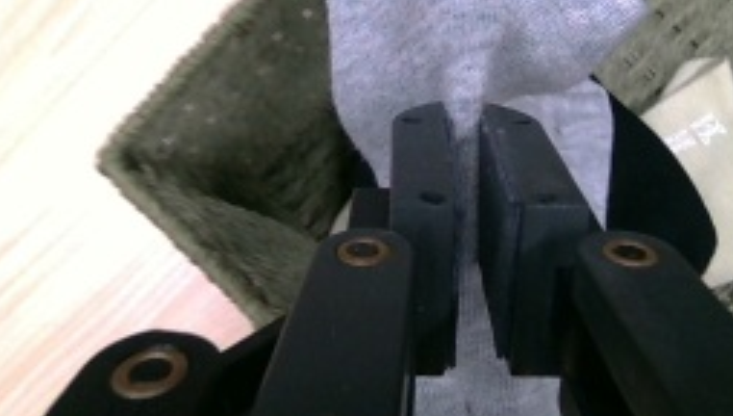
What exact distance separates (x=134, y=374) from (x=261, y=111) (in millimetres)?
190

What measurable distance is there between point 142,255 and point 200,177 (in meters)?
0.109

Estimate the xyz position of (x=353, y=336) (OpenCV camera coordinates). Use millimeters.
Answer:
(-1, 13, 63)

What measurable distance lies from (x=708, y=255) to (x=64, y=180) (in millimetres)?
299

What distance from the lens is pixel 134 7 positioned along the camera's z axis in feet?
1.040

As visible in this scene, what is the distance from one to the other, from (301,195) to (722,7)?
209mm

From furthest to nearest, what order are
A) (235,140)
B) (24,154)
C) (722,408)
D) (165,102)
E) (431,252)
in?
(24,154) > (235,140) > (165,102) > (431,252) > (722,408)

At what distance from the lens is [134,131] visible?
189mm

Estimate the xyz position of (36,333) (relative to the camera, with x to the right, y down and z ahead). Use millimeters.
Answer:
(-162, 61, 327)

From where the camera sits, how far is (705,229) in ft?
0.786

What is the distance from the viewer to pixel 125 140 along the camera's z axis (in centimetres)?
19.0

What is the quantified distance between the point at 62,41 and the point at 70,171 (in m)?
0.066

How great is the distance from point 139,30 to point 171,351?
0.943ft

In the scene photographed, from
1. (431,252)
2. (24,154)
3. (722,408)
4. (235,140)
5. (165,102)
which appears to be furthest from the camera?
(24,154)

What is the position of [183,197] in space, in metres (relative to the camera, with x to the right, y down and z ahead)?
(-0.057, -0.003, 0.201)

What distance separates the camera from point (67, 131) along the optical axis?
12.75 inches

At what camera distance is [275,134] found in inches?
10.69

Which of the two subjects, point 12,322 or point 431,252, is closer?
point 431,252

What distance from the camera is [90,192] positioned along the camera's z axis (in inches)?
12.67

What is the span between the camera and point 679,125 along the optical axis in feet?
0.815

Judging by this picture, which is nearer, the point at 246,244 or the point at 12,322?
the point at 246,244

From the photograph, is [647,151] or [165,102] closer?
[165,102]

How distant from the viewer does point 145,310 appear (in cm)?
31.7
